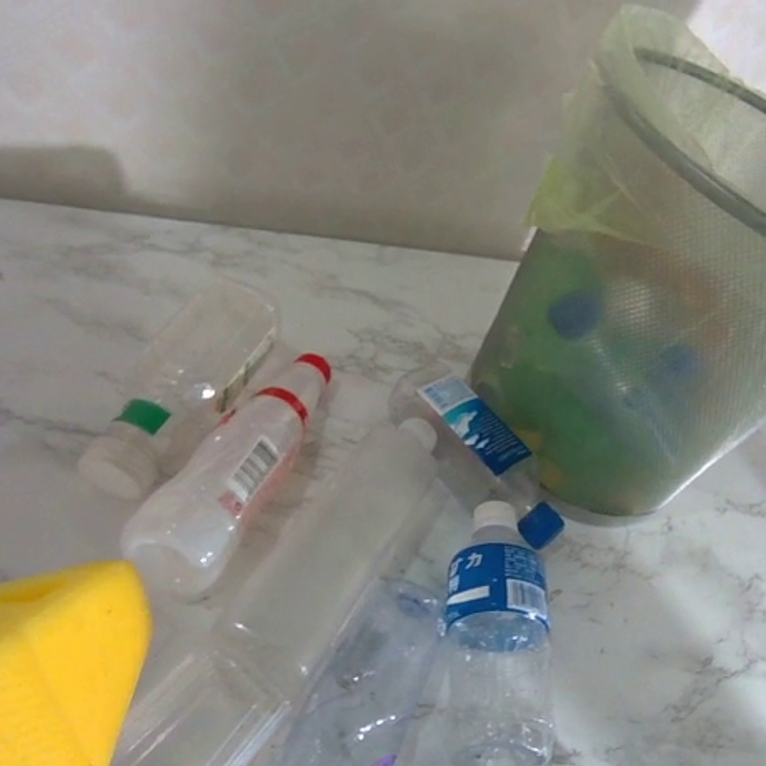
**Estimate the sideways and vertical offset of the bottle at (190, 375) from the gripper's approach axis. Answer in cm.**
The gripper should go 18.3 centimetres left and 12.0 centimetres down.

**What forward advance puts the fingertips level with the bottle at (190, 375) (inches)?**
Roughly 11.6 inches.

